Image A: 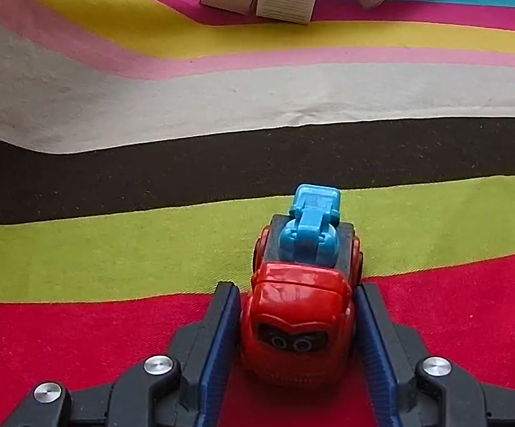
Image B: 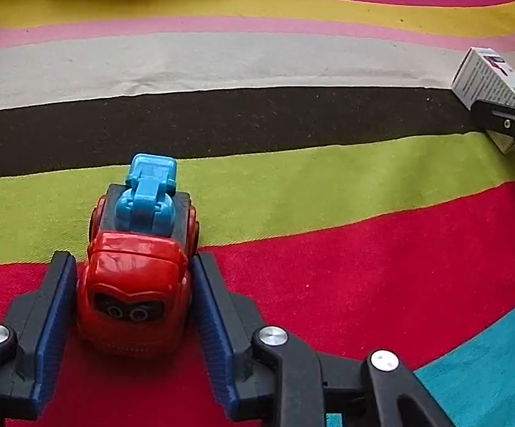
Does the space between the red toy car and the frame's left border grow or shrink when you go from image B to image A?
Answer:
Grow.
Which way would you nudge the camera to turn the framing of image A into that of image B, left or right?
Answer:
Right.
